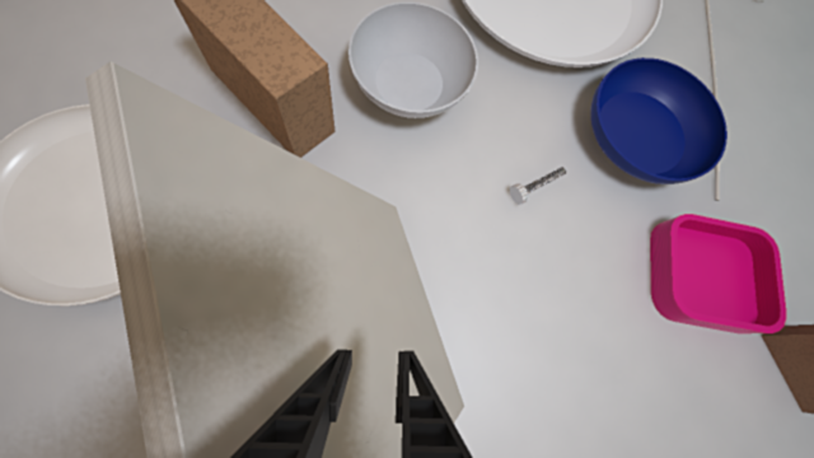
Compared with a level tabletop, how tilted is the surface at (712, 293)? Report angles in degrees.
0
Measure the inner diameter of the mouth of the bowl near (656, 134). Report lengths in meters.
0.124
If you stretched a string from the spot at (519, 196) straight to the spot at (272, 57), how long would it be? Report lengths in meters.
0.227
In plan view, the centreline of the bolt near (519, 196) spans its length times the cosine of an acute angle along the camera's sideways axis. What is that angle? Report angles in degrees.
29
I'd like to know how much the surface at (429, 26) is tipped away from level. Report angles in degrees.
61
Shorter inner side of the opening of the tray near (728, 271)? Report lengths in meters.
0.083
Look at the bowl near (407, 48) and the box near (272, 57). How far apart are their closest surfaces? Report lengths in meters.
0.031
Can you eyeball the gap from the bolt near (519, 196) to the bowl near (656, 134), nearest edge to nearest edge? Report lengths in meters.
0.039
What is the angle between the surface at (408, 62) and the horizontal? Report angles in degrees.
0
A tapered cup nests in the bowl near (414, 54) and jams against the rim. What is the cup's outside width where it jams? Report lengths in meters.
0.110
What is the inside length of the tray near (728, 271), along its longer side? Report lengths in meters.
0.092
